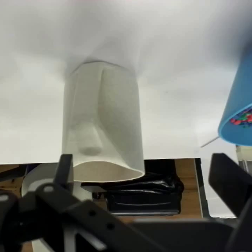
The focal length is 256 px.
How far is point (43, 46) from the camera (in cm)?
22.2
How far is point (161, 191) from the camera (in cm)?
164.9
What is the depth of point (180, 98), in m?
0.318
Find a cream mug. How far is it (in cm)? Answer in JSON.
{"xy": [110, 115], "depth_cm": 20.5}
